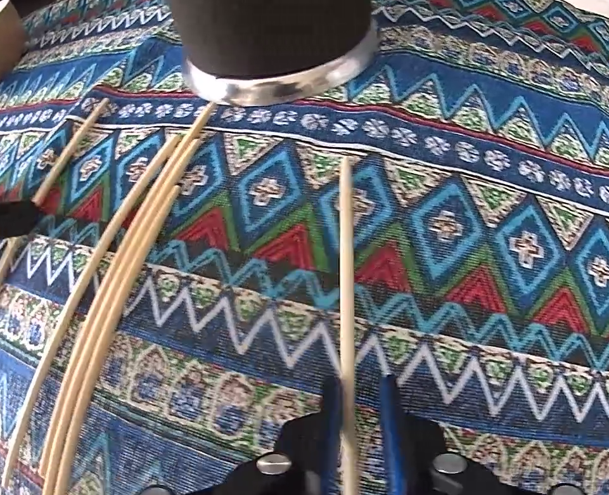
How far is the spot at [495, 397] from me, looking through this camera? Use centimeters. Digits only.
11.2

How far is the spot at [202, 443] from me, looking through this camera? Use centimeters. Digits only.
12.1

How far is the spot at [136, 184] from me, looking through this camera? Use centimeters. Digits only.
17.3

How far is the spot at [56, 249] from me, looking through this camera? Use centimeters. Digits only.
16.8

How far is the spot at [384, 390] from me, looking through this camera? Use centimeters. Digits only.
10.8

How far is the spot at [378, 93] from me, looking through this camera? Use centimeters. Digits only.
17.8

